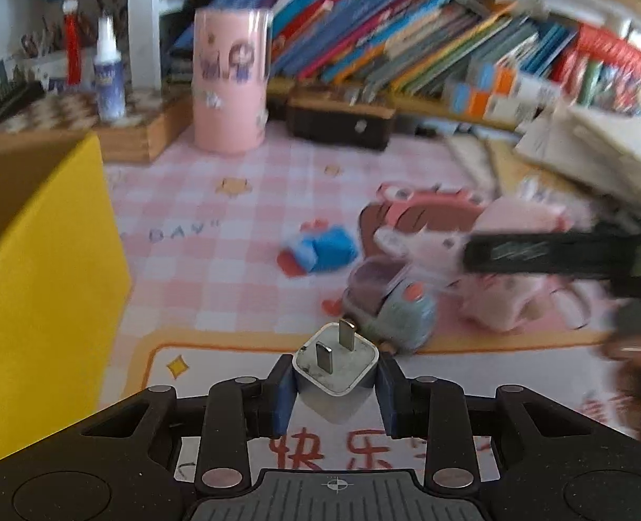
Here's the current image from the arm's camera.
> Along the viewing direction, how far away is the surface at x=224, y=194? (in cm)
The depth is 35.3 centimeters.
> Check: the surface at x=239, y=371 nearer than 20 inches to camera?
yes
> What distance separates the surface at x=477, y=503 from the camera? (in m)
Looks like 0.051 meters.
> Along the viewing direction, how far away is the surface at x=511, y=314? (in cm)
About 23.1 centimeters.
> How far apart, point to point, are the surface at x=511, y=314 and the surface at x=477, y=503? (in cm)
I'd say 20.5 centimeters.
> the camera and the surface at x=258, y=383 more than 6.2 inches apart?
no
